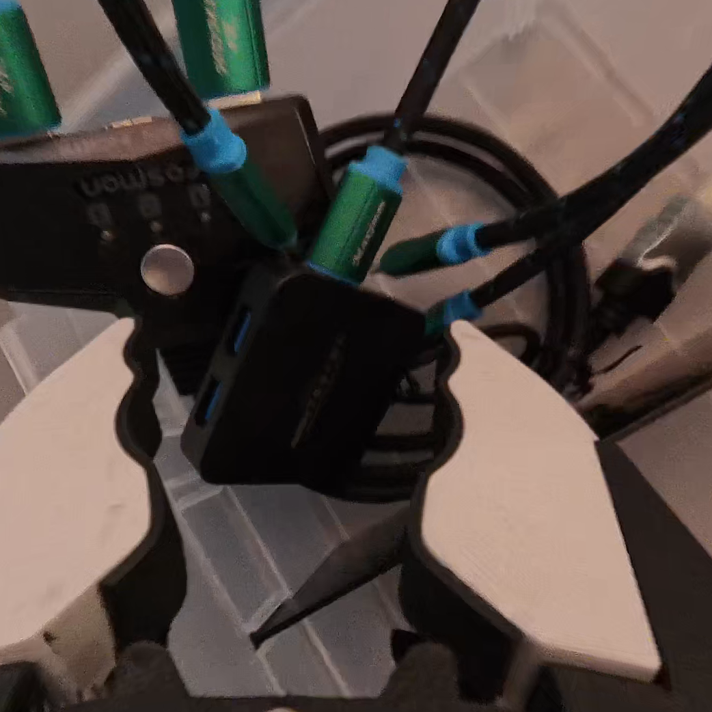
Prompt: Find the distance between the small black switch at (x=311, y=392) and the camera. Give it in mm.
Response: 149 mm

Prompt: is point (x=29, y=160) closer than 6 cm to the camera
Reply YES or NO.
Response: NO

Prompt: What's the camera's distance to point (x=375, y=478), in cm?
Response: 19.6 cm

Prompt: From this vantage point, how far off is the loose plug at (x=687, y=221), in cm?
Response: 18.4 cm

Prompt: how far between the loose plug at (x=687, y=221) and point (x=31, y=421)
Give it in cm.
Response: 19.1 cm

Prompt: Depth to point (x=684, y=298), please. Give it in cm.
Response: 20.1 cm

